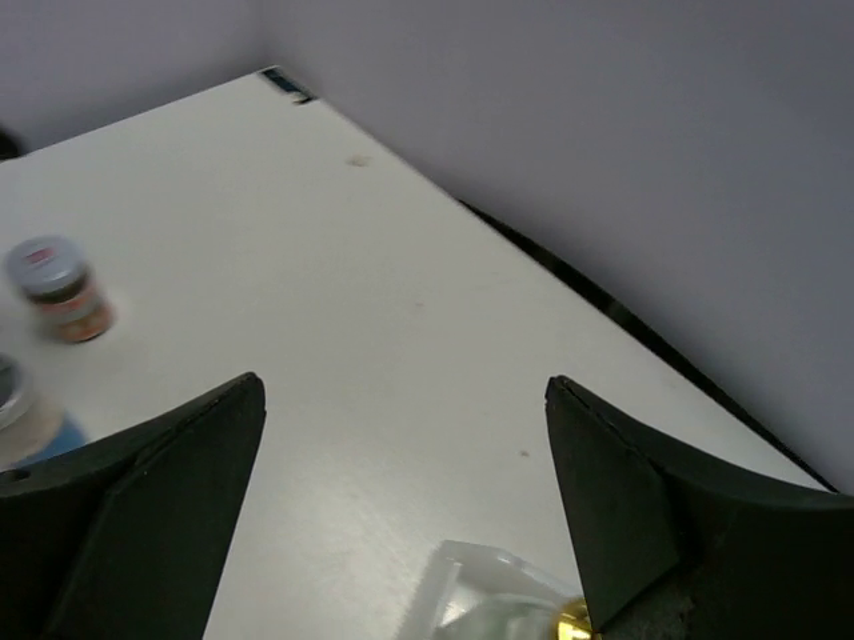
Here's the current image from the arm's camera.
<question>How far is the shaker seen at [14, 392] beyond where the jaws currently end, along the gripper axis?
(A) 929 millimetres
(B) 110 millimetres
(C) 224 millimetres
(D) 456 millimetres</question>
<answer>(B)</answer>
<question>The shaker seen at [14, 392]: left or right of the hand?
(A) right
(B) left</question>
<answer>(B)</answer>
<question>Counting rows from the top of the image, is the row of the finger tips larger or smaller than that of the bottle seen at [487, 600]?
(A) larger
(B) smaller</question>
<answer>(B)</answer>
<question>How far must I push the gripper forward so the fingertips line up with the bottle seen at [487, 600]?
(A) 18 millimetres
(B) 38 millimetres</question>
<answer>(A)</answer>
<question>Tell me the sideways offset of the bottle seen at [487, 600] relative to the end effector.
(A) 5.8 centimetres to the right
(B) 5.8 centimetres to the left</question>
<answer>(A)</answer>
